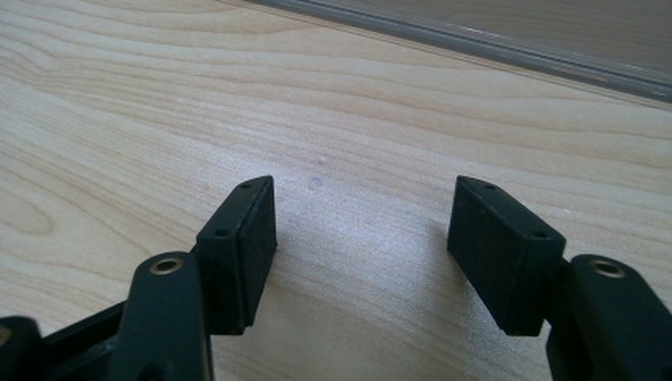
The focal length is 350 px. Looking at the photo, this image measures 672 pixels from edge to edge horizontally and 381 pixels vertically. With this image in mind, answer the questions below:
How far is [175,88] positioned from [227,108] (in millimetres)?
26

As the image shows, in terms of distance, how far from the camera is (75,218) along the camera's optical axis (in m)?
0.117

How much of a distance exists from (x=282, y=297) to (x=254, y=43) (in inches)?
4.52

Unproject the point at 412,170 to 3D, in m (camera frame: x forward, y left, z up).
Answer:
(0.127, -0.029, 0.007)

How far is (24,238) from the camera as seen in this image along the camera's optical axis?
0.114 meters

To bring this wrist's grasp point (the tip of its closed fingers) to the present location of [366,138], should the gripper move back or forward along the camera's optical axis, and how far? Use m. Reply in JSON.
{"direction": "forward", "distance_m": 0.021}

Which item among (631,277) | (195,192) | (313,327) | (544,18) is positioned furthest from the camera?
(544,18)

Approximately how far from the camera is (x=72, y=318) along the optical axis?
0.103 metres

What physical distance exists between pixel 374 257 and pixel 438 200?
31 millimetres

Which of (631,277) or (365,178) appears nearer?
(631,277)

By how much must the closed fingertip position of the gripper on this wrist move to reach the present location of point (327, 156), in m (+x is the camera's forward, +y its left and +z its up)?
(0.017, 0.012, 0.019)

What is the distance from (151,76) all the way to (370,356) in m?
0.141

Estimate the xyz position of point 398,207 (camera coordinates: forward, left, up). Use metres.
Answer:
(0.120, -0.022, -0.006)

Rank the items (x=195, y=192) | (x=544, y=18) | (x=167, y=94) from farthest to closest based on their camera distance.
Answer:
(x=544, y=18), (x=167, y=94), (x=195, y=192)

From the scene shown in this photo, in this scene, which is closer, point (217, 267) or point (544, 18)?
point (217, 267)

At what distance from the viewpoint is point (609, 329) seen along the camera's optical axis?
0.051 m

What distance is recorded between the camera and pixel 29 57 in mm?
154

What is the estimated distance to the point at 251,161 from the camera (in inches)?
5.07

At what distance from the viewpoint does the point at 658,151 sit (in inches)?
5.19

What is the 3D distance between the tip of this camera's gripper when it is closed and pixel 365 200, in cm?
1.0

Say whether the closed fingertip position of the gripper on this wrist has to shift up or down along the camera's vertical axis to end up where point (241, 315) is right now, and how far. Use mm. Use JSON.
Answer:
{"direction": "down", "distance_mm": 19}

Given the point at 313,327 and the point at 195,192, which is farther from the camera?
the point at 195,192

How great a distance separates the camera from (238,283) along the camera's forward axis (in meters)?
0.068

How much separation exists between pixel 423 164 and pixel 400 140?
0.044 ft

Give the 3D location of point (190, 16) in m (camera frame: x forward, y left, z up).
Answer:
(0.167, 0.070, 0.085)

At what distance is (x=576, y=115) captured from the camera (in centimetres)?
14.0

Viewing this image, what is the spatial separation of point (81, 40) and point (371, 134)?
0.143 meters
